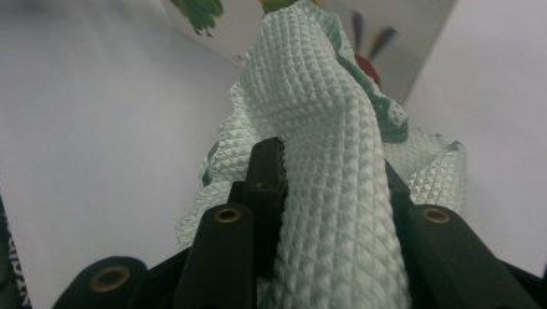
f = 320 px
quick q: point <277, 52> under 5 cm from the cam? True or false?
=> false
Estimate the true distance between point <271, 236> and the cloth @ <325, 152>.
=> I'd say 2.5 cm.
Using depth, how far is point <150, 192> from point <5, 41>?
=> It comes to 18.4 cm.
What's the depth to point <485, 249>?
=> About 6.0 cm from the camera.
